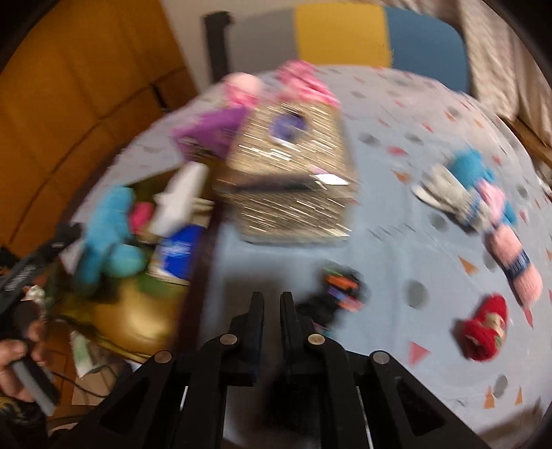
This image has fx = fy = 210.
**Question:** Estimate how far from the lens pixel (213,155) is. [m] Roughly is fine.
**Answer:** Around 0.30 m.

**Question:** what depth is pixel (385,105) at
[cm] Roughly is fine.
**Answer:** 40 cm or so.

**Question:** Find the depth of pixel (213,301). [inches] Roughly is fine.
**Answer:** 9 in or so.

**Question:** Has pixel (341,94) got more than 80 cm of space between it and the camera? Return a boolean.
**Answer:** False

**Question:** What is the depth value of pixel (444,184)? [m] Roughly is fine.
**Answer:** The depth is 0.22 m.

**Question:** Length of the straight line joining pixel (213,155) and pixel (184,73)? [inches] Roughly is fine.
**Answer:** That's roughly 53 in.

